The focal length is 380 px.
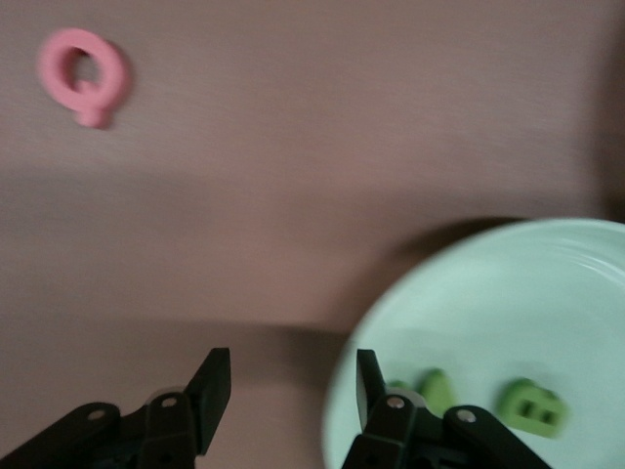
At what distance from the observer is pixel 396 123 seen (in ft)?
0.568

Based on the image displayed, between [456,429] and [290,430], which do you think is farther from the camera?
[290,430]

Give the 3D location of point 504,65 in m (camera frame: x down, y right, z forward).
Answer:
(-0.078, 0.085, 0.169)

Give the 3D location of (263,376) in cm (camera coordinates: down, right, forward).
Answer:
(7.2, -2.7, 19.7)

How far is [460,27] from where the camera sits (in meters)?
0.166

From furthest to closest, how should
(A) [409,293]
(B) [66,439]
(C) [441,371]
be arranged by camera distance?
1. (C) [441,371]
2. (A) [409,293]
3. (B) [66,439]

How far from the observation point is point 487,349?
190 mm

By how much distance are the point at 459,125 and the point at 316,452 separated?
18.5cm

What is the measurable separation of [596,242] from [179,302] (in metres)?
0.194

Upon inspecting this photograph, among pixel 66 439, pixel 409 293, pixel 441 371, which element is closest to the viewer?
pixel 66 439

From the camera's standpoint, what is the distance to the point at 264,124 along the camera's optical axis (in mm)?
172

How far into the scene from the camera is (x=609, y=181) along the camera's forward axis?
180 millimetres

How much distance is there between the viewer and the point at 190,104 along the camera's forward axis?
0.558 feet

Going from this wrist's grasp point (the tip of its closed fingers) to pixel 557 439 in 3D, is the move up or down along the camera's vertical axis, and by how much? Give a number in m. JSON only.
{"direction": "down", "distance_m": 0.045}

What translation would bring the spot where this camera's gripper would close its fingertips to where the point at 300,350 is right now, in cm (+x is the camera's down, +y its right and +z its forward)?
(-0.5, 0.2, 3.0)

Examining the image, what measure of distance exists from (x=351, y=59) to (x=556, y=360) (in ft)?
0.588

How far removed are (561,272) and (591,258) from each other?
0.045ft

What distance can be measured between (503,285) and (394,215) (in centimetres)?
6.3

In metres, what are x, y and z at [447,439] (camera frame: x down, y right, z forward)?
(0.056, 0.037, 0.104)

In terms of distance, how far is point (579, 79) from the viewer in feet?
0.559

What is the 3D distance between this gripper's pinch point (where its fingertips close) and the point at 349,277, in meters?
0.055

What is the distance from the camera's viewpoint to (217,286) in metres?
0.187

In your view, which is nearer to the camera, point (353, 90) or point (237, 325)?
point (353, 90)

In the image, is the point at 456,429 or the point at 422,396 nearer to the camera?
the point at 456,429

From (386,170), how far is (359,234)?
3.2 cm

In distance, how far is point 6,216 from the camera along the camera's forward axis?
0.178m

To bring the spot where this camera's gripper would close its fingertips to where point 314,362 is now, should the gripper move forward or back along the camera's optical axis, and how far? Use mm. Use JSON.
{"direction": "forward", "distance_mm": 31}
